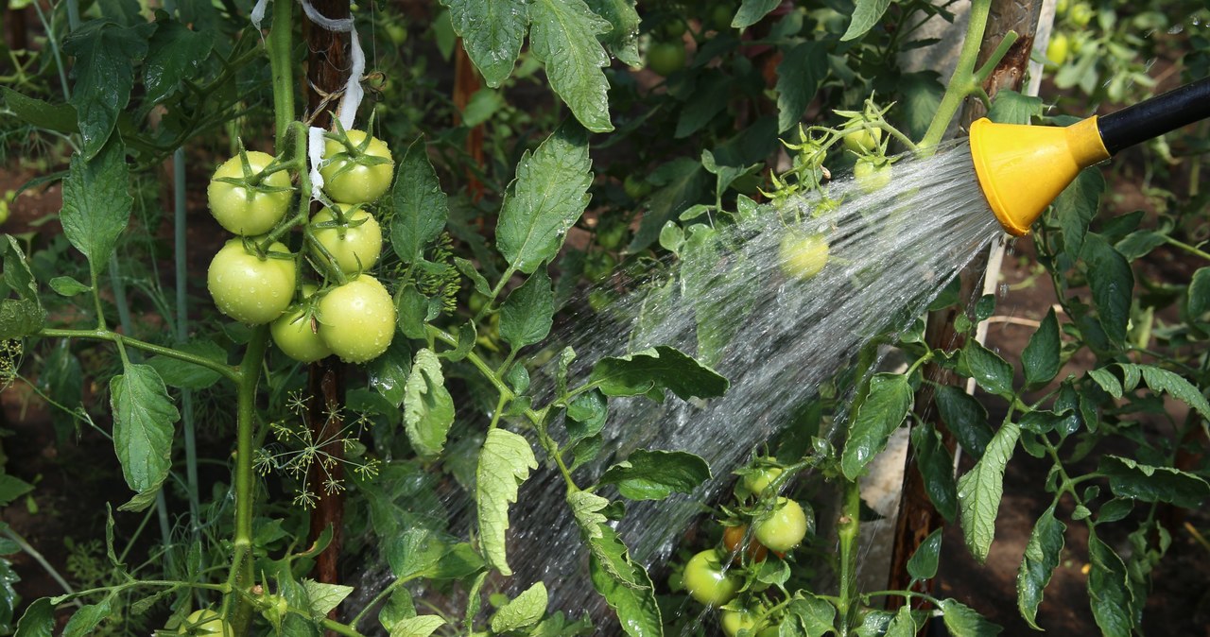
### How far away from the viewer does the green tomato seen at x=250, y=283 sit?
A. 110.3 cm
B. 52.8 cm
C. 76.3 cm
A. 110.3 cm

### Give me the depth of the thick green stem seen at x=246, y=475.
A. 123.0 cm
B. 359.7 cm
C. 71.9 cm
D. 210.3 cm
A. 123.0 cm

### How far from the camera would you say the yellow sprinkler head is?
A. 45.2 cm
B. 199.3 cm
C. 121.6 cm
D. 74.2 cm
C. 121.6 cm

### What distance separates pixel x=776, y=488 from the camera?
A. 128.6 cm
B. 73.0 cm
A. 128.6 cm

